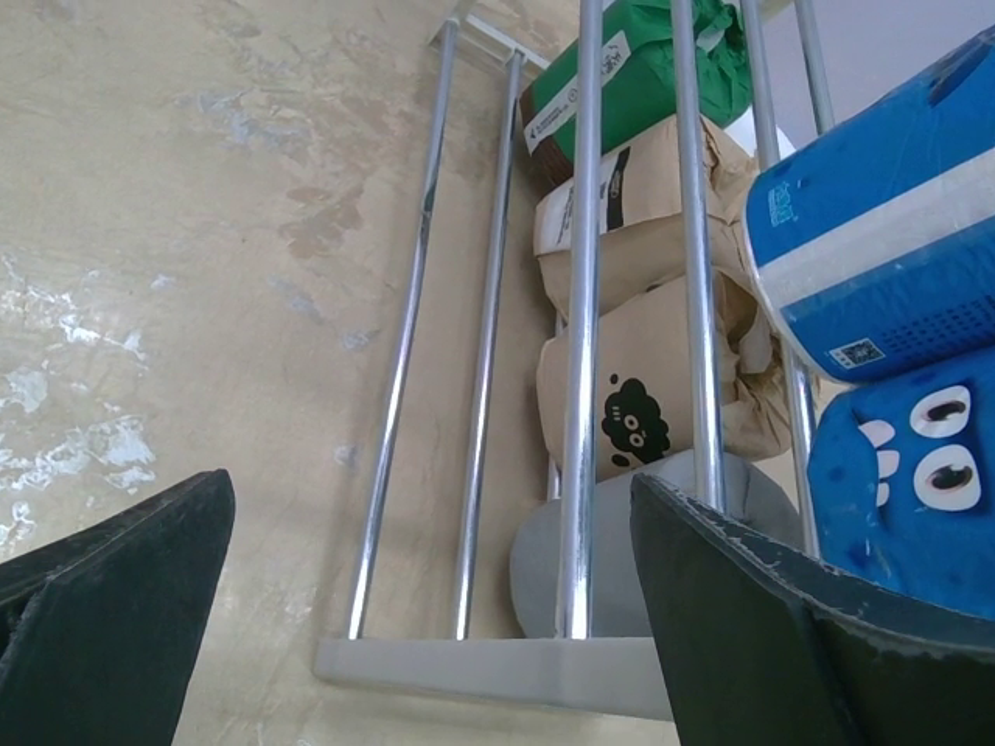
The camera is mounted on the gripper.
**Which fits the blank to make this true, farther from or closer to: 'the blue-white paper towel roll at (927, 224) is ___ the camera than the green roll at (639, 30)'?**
closer to

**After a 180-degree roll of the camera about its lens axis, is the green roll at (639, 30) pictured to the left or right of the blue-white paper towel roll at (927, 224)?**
right

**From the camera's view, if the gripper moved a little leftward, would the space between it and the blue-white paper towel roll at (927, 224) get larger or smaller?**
larger

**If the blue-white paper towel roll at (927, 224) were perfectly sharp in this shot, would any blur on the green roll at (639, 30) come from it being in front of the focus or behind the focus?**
behind the focus

